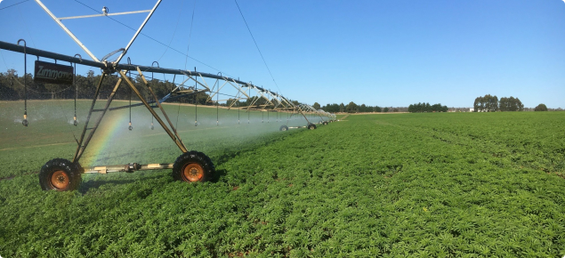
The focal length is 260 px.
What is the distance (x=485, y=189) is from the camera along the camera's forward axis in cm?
904

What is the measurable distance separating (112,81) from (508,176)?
2028 centimetres

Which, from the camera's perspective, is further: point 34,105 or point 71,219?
point 34,105

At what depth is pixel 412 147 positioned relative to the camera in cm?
1900

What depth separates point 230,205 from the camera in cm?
864

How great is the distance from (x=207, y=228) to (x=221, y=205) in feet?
4.80

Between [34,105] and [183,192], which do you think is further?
[34,105]

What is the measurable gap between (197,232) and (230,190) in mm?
3705

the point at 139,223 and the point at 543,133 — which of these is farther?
the point at 543,133

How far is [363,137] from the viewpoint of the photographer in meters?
27.1

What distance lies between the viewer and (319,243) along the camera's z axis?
6.39 metres

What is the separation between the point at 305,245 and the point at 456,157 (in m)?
12.4

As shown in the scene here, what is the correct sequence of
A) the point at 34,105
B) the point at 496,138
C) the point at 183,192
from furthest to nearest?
the point at 34,105 > the point at 496,138 > the point at 183,192

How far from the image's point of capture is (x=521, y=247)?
5.53m

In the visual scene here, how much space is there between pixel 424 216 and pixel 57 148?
35.2m

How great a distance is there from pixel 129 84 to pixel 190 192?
16.9 ft

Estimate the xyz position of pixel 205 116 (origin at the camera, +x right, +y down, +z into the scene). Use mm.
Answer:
(-20753, -3499, 69750)

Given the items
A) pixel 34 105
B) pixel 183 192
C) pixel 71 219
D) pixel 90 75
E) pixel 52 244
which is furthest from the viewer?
pixel 34 105

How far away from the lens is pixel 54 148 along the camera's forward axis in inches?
1113

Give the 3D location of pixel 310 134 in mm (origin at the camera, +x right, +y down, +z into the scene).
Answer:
(3492, 732, 32562)

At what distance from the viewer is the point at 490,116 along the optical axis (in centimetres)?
6375

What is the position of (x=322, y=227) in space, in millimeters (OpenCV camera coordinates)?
(1109, 2722, 7121)

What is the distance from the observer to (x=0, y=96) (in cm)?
1975
